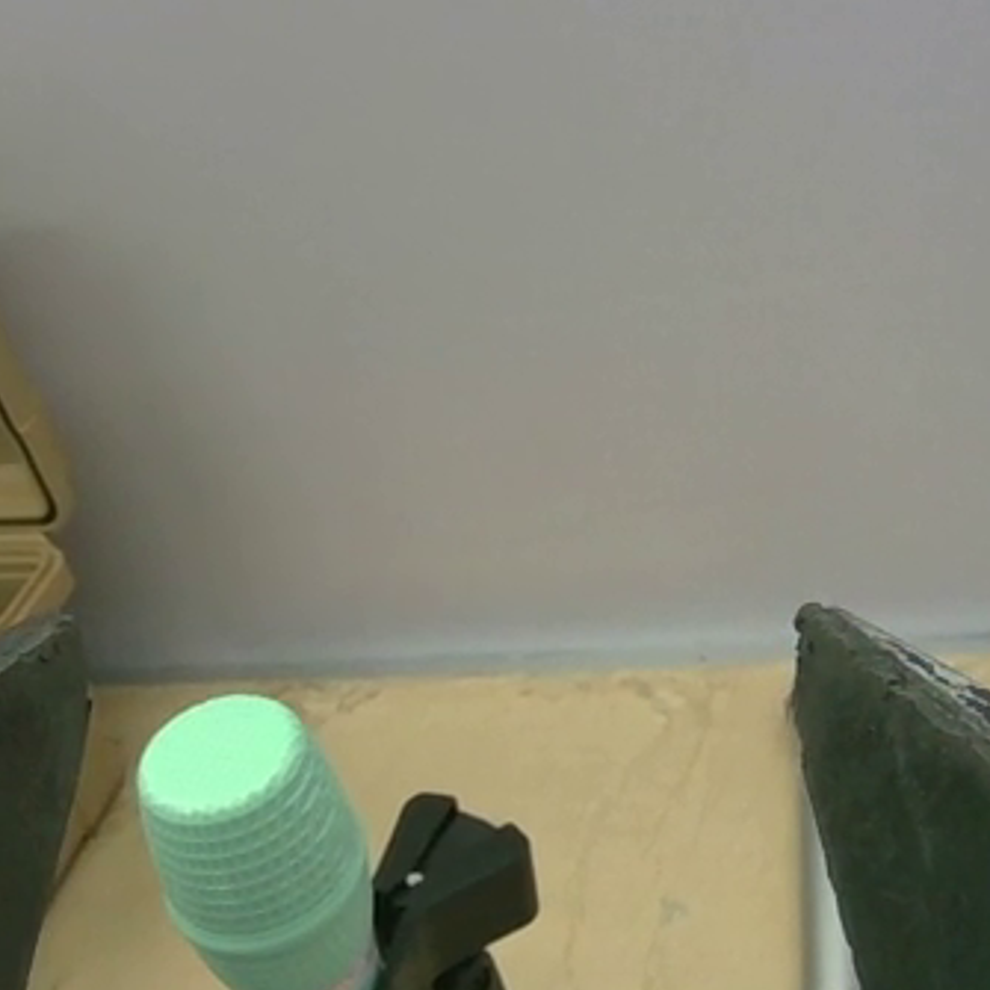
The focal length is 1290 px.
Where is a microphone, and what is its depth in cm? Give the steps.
Location: (249, 825)
Opposite edges: (215, 972), (373, 922)
Size in the image = √((373 − 215)² + (972 − 922)²) = 166 px
Actual size ≈ 3.5 cm
Depth = focal length × actual size / size in the image = 1290 × 3.5 / 166 = 27.2 cm
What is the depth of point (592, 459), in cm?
74.5
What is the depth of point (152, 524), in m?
0.83
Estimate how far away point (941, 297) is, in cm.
65.0
